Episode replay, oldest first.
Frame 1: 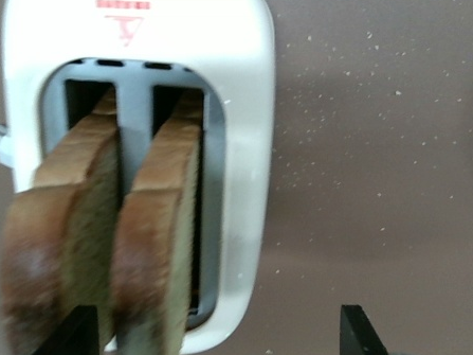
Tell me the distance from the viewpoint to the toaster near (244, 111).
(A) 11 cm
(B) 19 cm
B
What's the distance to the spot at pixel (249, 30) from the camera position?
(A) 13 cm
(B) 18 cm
B
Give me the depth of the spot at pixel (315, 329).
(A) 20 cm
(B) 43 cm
B
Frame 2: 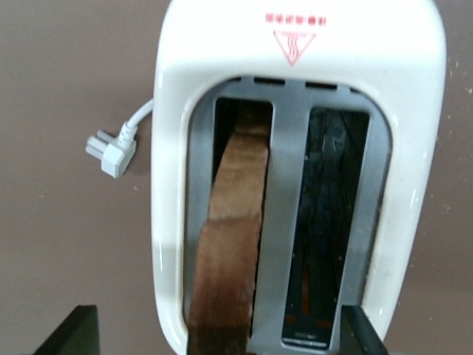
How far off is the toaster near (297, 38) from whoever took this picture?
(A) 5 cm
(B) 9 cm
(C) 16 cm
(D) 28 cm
C
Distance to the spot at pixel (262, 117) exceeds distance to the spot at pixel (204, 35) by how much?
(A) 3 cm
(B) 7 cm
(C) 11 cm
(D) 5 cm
A
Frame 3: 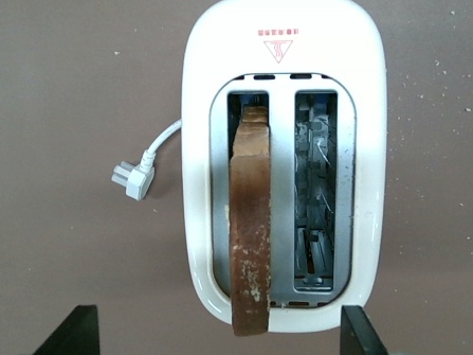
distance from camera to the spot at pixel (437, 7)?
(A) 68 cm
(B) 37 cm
B
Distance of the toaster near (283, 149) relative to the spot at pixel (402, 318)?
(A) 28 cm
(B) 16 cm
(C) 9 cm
A
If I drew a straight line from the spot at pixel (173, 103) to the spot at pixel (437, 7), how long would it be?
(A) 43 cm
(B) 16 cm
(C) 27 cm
C
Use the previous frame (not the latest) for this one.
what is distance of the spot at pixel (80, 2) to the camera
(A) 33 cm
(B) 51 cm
A
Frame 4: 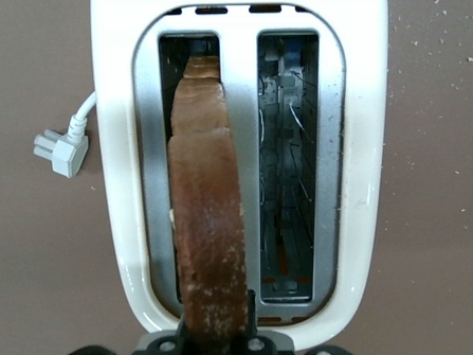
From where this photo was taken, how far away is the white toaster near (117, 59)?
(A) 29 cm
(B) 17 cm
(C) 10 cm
B
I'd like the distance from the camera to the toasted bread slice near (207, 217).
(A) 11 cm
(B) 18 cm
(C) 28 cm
A
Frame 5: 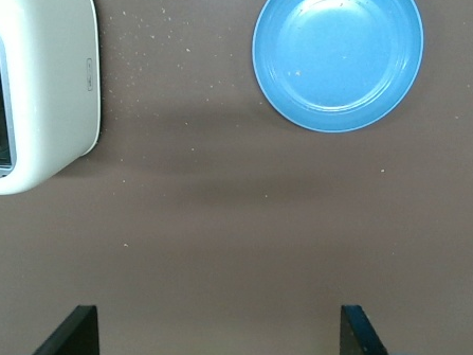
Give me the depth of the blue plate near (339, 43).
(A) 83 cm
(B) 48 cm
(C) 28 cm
B
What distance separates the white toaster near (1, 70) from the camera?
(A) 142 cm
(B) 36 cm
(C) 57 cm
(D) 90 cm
B
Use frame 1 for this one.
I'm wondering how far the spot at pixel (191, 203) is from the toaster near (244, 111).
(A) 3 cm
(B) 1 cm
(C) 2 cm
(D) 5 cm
D
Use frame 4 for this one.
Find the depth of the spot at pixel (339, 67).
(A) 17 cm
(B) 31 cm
A
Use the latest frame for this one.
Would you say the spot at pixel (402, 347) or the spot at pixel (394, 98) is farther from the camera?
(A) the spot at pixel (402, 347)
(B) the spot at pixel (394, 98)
A
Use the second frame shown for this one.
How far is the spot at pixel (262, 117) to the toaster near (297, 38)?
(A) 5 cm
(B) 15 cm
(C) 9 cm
A
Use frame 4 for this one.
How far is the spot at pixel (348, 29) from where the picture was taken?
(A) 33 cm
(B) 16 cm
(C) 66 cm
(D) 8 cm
B
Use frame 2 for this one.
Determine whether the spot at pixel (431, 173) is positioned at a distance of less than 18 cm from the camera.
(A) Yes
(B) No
B
